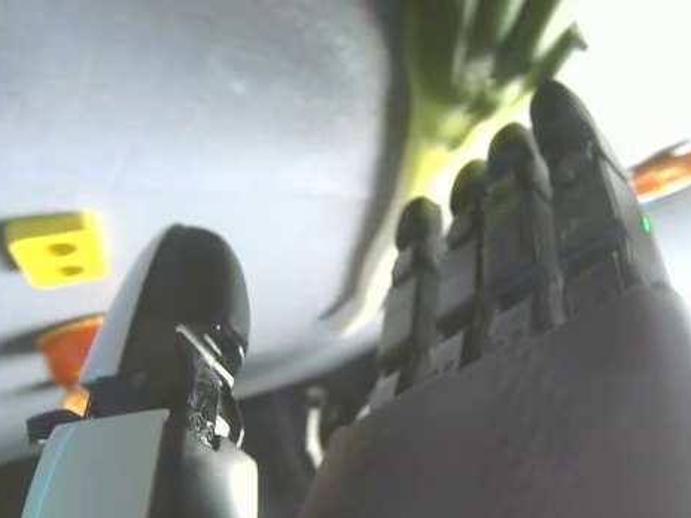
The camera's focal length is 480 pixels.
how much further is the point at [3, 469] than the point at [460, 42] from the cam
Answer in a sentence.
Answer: The gap is 19.3 inches.
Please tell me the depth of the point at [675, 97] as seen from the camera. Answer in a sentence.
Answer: The point at [675, 97] sits about 9.8 inches away.
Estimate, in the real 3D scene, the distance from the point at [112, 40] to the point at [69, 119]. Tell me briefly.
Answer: approx 1.2 inches
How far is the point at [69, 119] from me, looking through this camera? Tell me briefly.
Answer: Roughly 5.4 inches from the viewpoint.
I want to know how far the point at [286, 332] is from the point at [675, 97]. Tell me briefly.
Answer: Somewhere around 14.0 inches.
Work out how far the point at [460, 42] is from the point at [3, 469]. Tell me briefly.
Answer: About 28.5 inches, straight-line.
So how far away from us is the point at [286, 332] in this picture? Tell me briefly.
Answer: Around 18.1 inches.
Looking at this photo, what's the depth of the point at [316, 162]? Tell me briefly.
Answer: Estimated at 7.6 inches.
